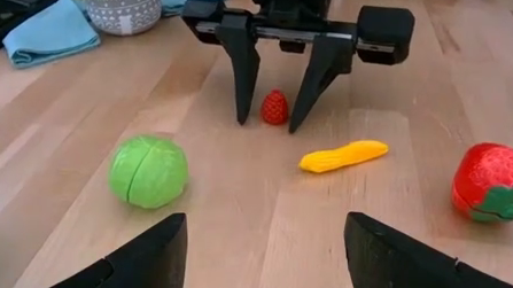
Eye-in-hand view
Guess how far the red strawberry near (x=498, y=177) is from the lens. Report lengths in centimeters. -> 20.0 centimeters.
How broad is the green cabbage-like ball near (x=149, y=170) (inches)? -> 1.9 inches.
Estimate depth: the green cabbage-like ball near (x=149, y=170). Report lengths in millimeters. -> 230 millimeters.
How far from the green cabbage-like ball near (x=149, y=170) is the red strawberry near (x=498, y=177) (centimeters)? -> 19.8 centimeters.
